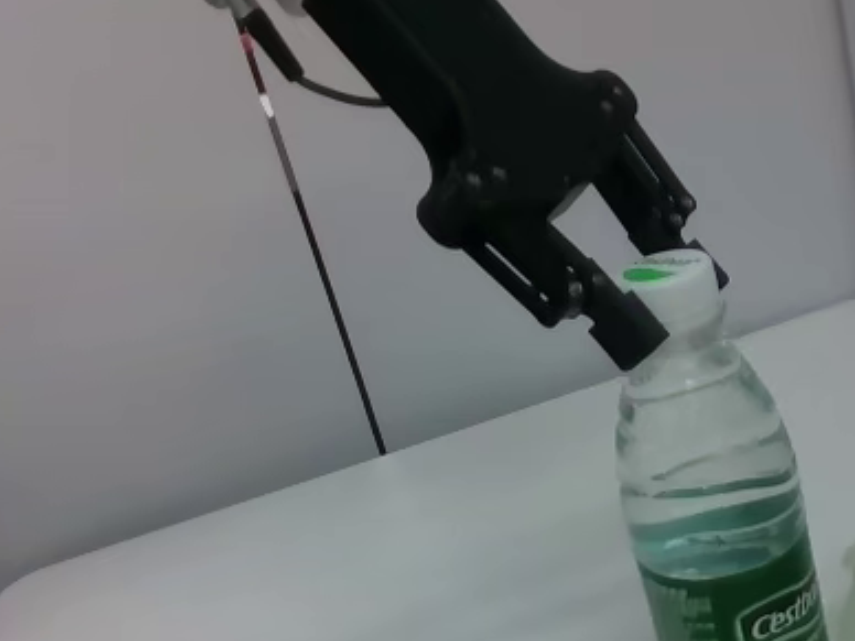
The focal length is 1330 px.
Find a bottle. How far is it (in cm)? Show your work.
Position in the image: (734, 547)
Endpoints: (626, 524), (800, 492)
Span in the image = sqrt((800 - 626)**2 + (524 - 492)**2) = 177 px
Actual span ~ 5.8 cm
Distance from the camera = focal length * actual span / span in the image = 1330 * 5.8 / 177 = 43.6 cm
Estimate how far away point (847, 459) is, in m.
0.703
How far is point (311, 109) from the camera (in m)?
0.801
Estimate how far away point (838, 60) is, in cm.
87.1
